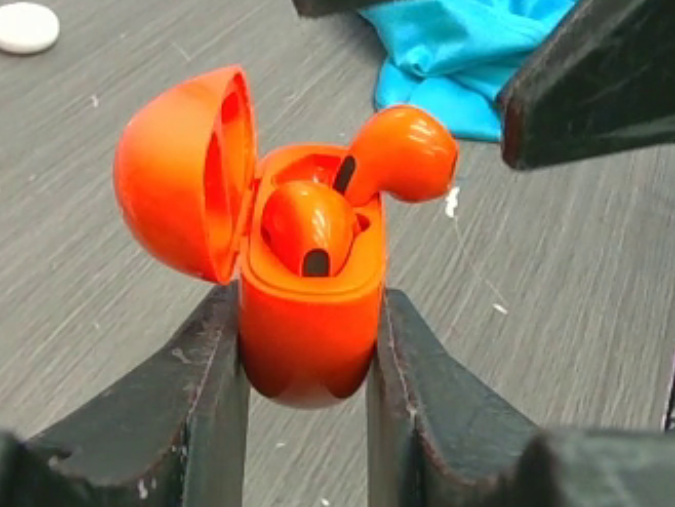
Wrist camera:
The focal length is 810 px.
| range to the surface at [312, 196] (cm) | 10.9 |
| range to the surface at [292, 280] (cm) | 10.6 |
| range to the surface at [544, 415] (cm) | 40.1 |
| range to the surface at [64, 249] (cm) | 43.0 |
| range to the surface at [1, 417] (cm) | 35.1 |
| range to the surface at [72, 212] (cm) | 45.3 |
